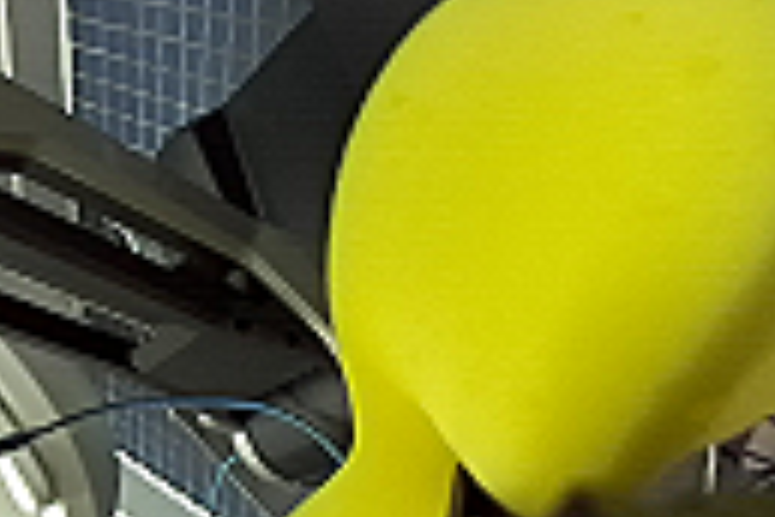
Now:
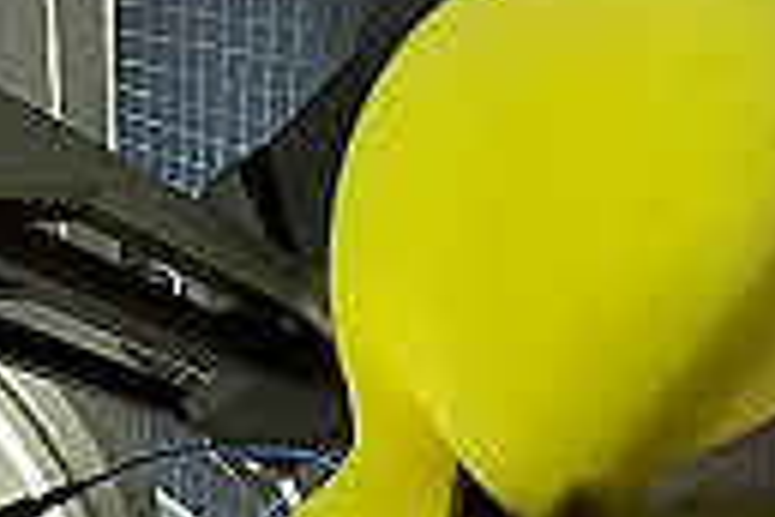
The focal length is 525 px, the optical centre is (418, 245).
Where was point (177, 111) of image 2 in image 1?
[134, 70]
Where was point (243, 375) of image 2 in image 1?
[187, 327]
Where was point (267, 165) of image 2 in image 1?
[225, 129]
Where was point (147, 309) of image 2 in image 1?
[92, 261]
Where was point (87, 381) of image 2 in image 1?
[29, 333]
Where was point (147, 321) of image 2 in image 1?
[91, 273]
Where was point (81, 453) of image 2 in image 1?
[33, 409]
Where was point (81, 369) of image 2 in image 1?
[22, 321]
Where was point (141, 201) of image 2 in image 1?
[81, 149]
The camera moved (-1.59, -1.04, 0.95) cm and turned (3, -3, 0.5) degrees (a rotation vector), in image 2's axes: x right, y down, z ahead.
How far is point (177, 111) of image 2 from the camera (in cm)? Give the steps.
In image 1: (134, 70)
Lens distortion: small
Corrected for the turn = (134, 70) rotated by (-3, 3, -0.5) degrees = (171, 106)
Shift in x = 171 − 177 = -6 px, too small to triangulate
Depth ≈ 97.7 cm
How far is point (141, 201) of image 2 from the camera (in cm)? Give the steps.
In image 1: (81, 149)
Lens distortion: small
Corrected for the turn = (81, 149) rotated by (-3, 3, -0.5) degrees = (120, 182)
Shift in x = 120 − 141 = -21 px
Pixels from centre = 120 − 418 = -298 px
Depth = (focal length × move right − pixels from centre × move ahead) / shift = (525 × (-1.59) − (-298) × 0.95) / (-21) = (-834.75 − (-283.1)) / (-21) = -551.65 / (-21) = 26.3 cm
